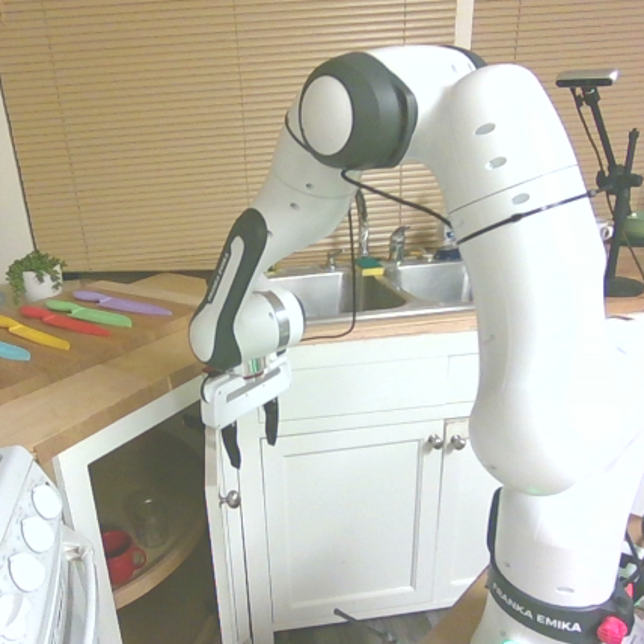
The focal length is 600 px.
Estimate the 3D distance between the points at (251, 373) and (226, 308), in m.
0.214
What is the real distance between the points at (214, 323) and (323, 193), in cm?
23.5
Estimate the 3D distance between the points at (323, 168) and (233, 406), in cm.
45.4
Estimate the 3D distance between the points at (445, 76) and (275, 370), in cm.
59.7
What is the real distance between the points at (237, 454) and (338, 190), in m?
0.517
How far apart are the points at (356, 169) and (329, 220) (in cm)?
7.1
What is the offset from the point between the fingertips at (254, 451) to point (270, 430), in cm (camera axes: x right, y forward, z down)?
3.1, 1.0, -3.7
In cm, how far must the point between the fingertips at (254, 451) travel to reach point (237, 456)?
5.6
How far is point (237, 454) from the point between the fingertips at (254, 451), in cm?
5.7
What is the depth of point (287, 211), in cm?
71.7
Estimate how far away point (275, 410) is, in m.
1.092
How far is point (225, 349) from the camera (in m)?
0.833
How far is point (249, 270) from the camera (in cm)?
75.6
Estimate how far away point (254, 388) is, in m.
1.029
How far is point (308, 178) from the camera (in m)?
0.685
